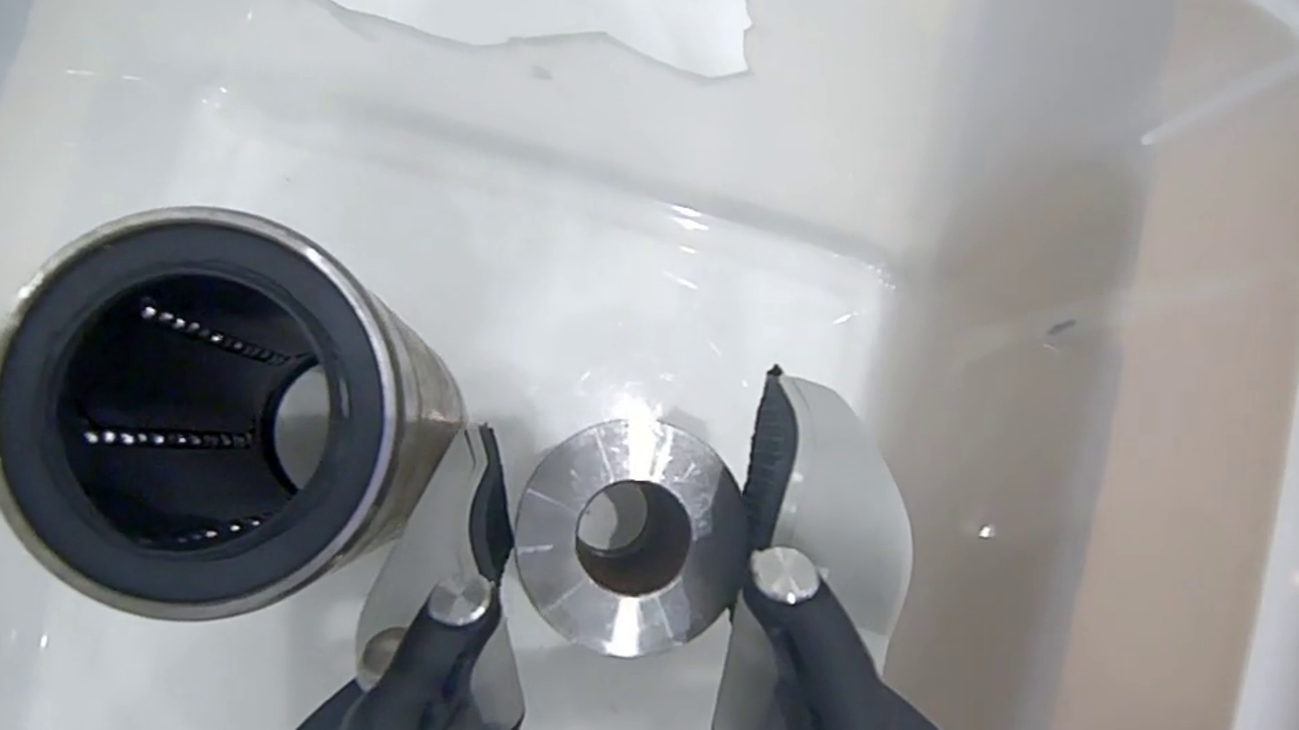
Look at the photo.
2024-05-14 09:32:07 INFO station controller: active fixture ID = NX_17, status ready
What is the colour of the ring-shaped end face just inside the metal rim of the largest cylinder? The ring-shaped end face is dark grey.
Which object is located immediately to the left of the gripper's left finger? The large cylinder with a dark interior
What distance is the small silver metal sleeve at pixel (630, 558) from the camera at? I'd estimate 4.3 in.
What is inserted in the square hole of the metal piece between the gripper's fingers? The hole in that metal piece is round rather than square, and nothing appears to be inserted in it.
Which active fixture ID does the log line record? The log line records the active fixture ID as NX_17.
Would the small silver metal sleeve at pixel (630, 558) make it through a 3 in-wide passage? Yes
